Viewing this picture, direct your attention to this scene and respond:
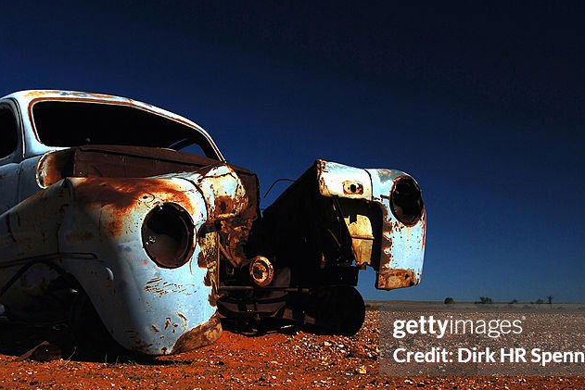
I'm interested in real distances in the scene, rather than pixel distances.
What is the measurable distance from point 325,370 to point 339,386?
2.11 feet

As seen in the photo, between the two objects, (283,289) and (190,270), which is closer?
(190,270)

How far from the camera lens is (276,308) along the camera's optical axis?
5.94 metres

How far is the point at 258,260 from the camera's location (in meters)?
5.49

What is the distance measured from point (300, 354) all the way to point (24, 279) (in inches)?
99.7

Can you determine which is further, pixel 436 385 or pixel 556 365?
pixel 556 365

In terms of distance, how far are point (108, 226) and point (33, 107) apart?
2745 mm

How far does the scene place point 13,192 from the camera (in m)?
5.49

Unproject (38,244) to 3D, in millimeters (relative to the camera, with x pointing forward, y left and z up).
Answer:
(4697, 2067, -403)

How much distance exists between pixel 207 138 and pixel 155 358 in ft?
11.8

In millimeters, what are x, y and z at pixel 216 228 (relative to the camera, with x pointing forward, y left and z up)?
(4923, 645, -287)

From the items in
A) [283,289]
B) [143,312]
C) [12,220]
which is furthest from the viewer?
[283,289]

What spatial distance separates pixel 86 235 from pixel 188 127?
330 cm

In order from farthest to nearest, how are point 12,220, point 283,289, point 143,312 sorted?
1. point 283,289
2. point 12,220
3. point 143,312

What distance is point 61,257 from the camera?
14.7ft

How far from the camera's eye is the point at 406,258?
5697 mm

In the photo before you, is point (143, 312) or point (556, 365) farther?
point (556, 365)

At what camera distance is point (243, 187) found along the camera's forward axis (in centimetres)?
531

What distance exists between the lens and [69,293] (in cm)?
471

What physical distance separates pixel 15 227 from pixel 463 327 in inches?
278

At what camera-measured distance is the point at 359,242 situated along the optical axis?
221 inches

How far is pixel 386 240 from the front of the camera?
5618 mm

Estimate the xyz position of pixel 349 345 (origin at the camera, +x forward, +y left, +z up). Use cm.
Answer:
(587, -58, -155)
